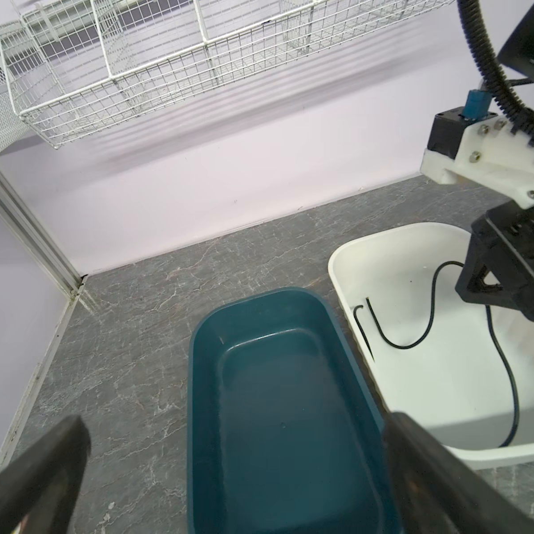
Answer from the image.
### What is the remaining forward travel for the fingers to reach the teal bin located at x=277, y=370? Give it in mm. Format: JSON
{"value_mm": 208}

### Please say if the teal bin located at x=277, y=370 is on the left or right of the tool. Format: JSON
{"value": "right"}

